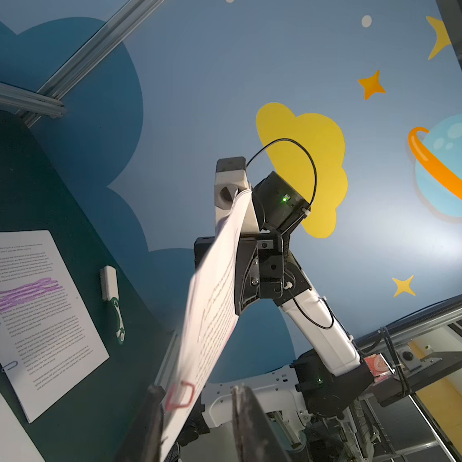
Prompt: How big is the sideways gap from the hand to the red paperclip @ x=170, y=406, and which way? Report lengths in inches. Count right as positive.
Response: -0.4

